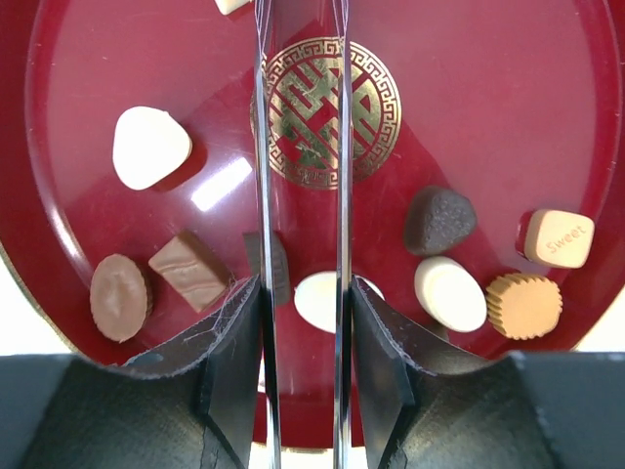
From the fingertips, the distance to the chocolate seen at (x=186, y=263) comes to 0.056m.
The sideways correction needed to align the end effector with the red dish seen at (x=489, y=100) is 0.087m to the right.
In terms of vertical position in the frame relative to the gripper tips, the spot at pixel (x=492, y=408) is further down.
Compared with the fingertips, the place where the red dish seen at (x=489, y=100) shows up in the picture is higher.
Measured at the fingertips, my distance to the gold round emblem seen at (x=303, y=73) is 0.099m.
